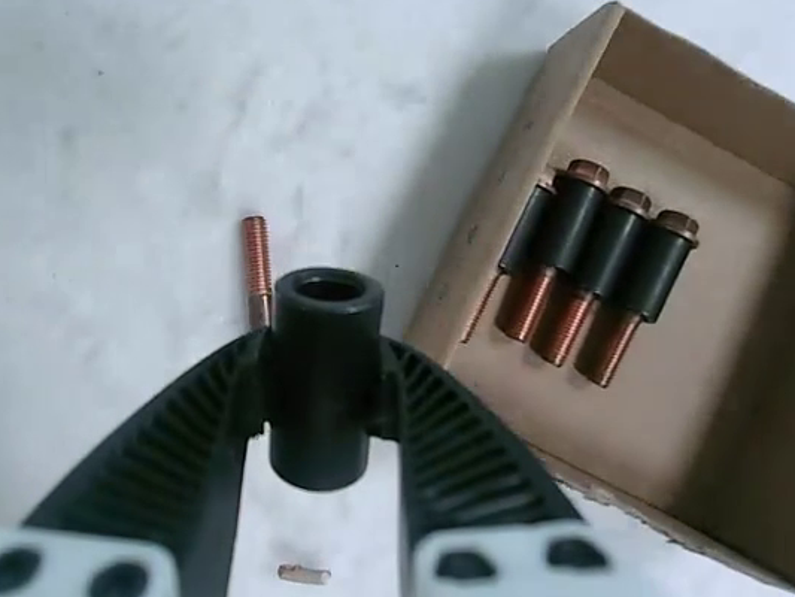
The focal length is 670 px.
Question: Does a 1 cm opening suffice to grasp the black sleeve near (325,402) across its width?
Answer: nope

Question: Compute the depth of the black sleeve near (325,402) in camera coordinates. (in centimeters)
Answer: around 12.1 cm

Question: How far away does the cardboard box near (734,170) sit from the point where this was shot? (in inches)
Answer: around 11.0 in

